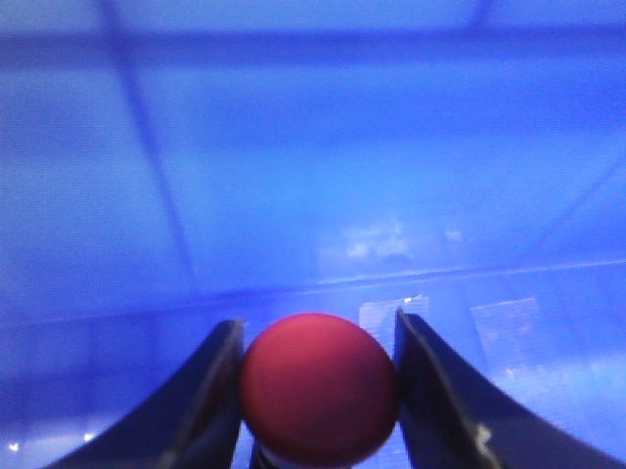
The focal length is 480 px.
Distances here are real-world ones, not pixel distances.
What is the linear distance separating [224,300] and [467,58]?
13.3cm

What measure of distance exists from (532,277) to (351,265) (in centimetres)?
8.7

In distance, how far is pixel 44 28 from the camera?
0.301ft

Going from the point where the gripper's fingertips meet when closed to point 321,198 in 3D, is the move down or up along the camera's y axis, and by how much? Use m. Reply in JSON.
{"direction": "up", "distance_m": 0.040}

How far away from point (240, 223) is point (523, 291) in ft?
0.44

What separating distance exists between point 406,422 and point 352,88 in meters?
0.08

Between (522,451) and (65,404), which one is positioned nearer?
(522,451)

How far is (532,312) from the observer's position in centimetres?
21.1

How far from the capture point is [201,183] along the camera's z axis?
13.7 cm

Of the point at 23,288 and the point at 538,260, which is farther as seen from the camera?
the point at 538,260

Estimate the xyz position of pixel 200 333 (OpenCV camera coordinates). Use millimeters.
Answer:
(-44, 44, 192)

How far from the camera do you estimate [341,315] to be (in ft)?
0.65

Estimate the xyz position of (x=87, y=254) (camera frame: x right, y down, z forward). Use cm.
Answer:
(-7.3, 1.0, 16.0)

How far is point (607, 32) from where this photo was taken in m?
0.11

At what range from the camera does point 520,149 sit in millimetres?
144

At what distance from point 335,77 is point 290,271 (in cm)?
9.7

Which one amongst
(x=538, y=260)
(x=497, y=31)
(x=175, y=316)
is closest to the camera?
(x=497, y=31)

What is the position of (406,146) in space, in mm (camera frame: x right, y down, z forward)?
(27, -22, 135)

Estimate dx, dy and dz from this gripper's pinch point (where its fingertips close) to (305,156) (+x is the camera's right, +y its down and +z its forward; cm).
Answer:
(-0.4, -5.0, 1.7)

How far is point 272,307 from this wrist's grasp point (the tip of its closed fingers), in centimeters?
8.4

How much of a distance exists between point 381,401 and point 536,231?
0.12m

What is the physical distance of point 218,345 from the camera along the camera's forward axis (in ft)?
0.32

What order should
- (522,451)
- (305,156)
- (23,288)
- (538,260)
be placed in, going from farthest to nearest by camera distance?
(538,260)
(23,288)
(305,156)
(522,451)

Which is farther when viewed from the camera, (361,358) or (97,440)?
(361,358)

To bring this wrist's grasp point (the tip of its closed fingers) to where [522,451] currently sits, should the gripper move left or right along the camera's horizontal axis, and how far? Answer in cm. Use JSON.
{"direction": "right", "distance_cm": 2.5}

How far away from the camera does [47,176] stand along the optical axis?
0.413 feet

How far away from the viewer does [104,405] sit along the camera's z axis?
0.576 feet
